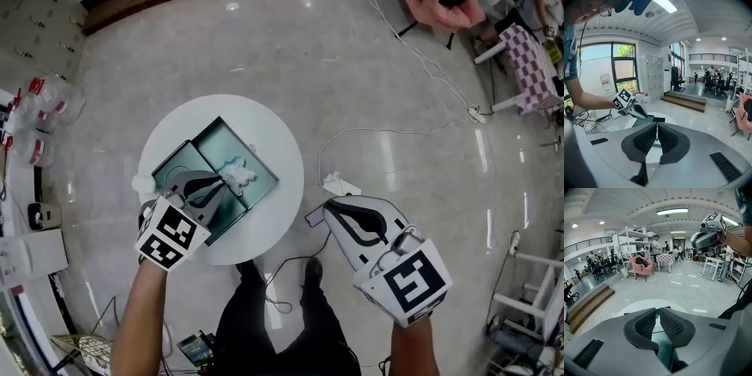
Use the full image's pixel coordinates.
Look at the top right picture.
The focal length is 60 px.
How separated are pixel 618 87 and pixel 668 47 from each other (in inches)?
240.50

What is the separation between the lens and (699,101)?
9.606ft

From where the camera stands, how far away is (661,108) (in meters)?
3.25

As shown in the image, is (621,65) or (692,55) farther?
(692,55)

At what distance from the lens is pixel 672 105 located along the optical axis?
132.96 inches

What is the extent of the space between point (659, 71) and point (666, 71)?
28.60 inches

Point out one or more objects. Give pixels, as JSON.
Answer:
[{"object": "table", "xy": [668, 119]}]

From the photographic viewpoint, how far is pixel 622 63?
2.97m

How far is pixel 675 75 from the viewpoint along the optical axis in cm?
527.8

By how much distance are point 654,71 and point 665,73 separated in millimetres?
1037

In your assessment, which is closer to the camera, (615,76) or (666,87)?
(615,76)

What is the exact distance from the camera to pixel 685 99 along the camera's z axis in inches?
138.68

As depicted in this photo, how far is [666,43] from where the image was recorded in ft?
11.72

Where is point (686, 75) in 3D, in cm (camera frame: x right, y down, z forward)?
(551.6, -368.7, 988.1)

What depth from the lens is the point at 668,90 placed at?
477.3cm

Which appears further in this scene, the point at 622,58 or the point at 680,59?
the point at 680,59

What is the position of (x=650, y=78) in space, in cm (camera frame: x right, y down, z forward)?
(-47.0, -95.7, 336.8)

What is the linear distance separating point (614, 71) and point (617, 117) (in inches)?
106.21
